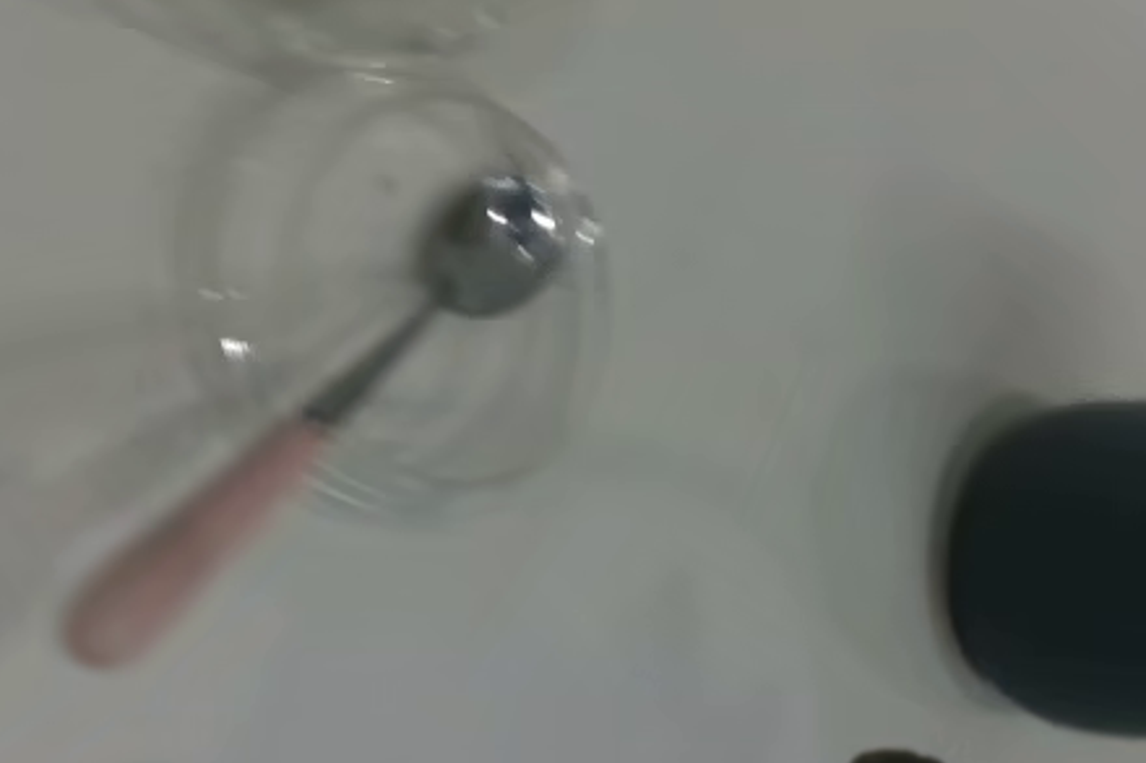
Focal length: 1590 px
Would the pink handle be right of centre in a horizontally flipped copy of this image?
Yes.
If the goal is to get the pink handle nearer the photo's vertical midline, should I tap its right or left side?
Left.
